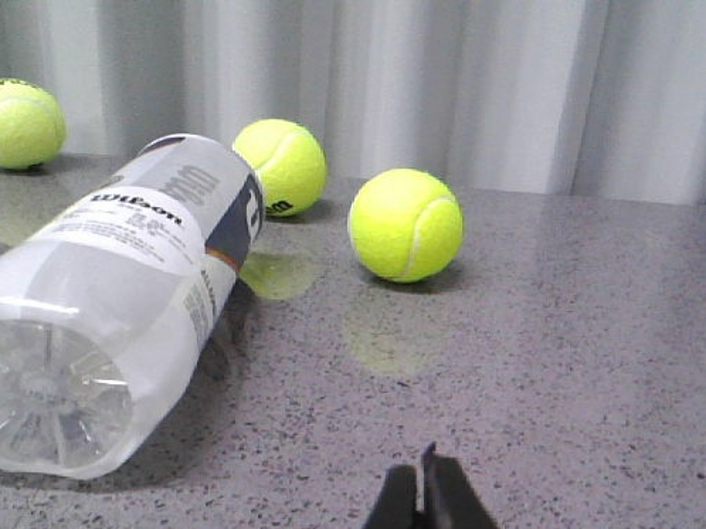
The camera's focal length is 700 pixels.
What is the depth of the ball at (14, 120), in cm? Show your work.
Real size ≈ 6.6 cm
Opposite edges: (14, 78), (14, 169)
Apparent size = 169 − 78 = 91 px
Distance = focal length × real size / apparent size = 700 × 6.6 / 91 = 50.8 cm
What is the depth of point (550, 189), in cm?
65.9
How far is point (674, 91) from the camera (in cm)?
62.8
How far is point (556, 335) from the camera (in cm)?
37.5
